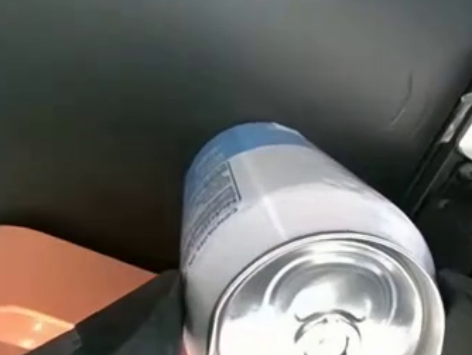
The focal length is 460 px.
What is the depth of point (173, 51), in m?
0.183
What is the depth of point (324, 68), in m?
0.192
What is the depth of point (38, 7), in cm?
17.1
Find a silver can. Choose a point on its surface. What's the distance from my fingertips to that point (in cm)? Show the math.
Where the fingertips would meet: at (307, 291), depth: about 10.9 cm
Silver can: at (314, 331), depth: about 10.1 cm
Ahead = object depth - fingertip depth = 10.1 - 10.9 = -0.8 cm
Right of the fingertips: about 0.1 cm
Down from the fingertips: about 0.7 cm
Distance = sqrt(ahead^2 + right^2 + down^2) = sqrt((-0.8)^2 + 0.1^2 + 0.7^2) = 1.1 cm
